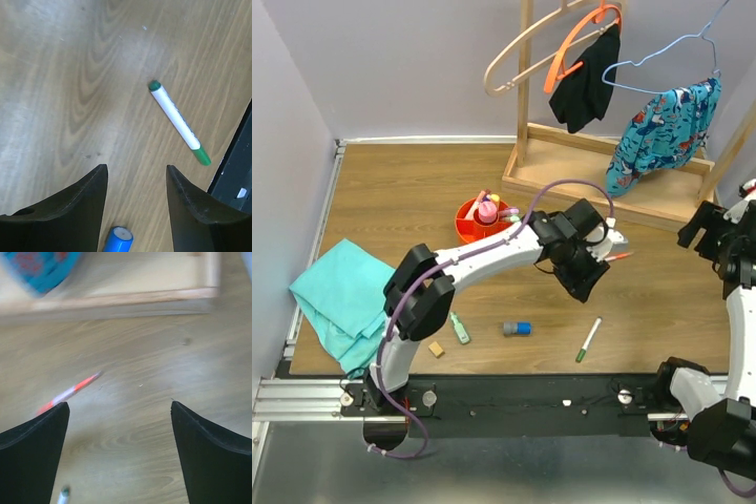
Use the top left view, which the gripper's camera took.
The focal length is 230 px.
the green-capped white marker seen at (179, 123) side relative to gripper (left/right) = right
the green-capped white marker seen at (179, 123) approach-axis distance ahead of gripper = 90 mm
